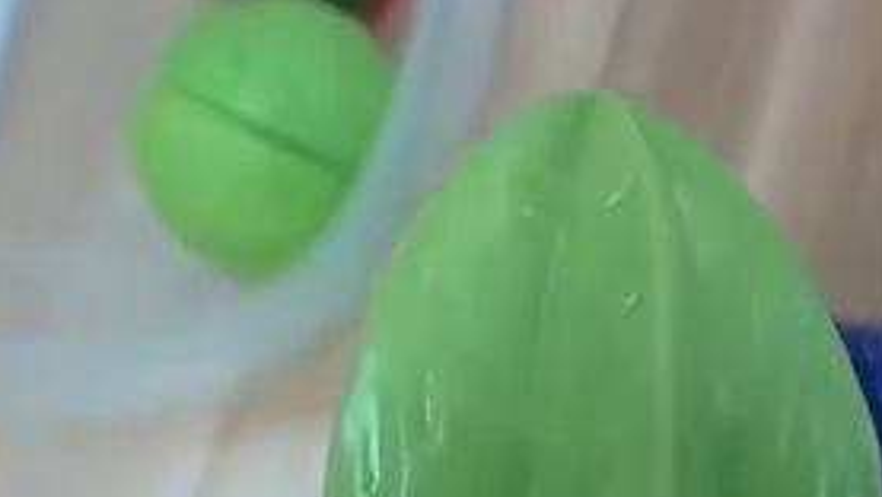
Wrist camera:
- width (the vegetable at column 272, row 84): 40 millimetres.
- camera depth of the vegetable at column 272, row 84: 175 millimetres.
